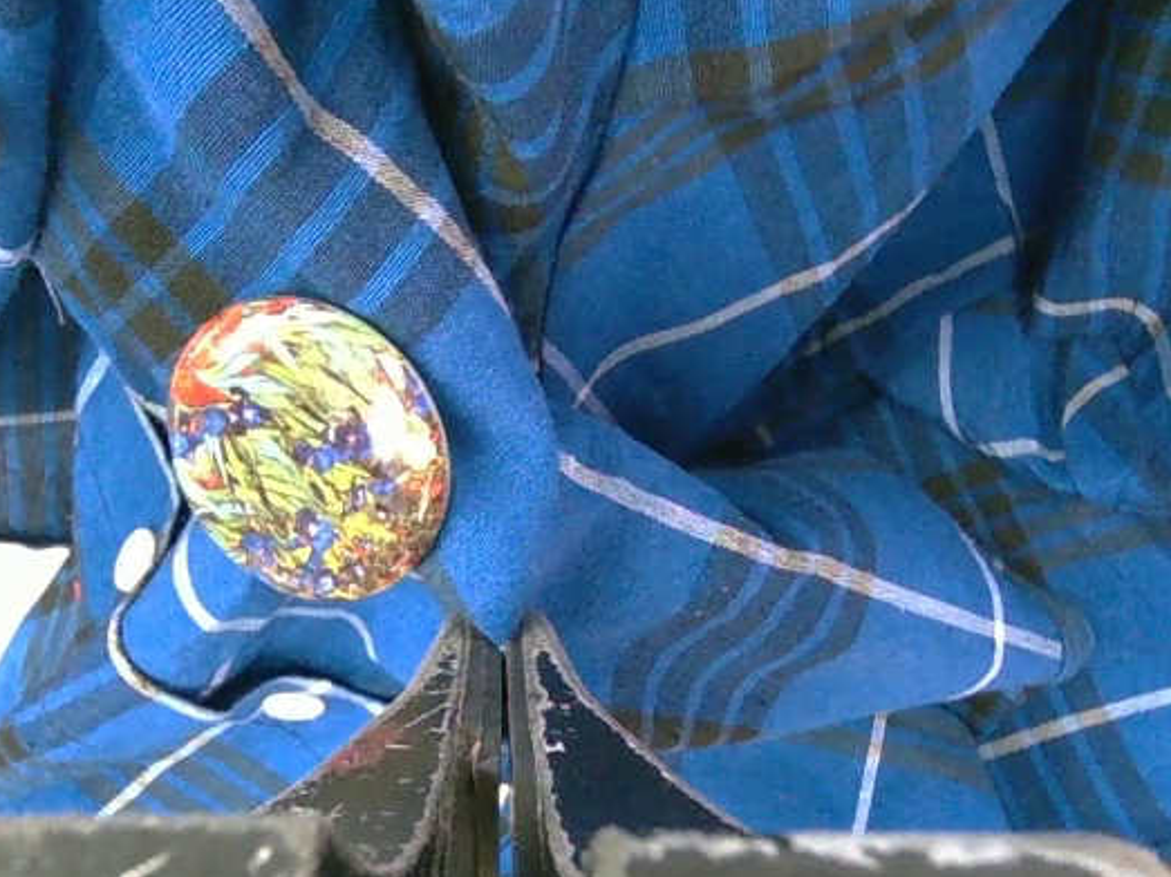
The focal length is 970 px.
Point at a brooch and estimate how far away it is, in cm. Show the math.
Location: (305, 448)
Opposite edges: (232, 308), (385, 588)
Size in the image = √((385 − 232)² + (588 − 308)²) = 319 px
True size ≈ 4.2 cm
Depth = focal length × true size ÷ size in the image = 970 × 4.2 ÷ 319 = 12.8 cm
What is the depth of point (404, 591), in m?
0.161
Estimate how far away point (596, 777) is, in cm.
8.5
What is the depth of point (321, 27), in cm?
11.4
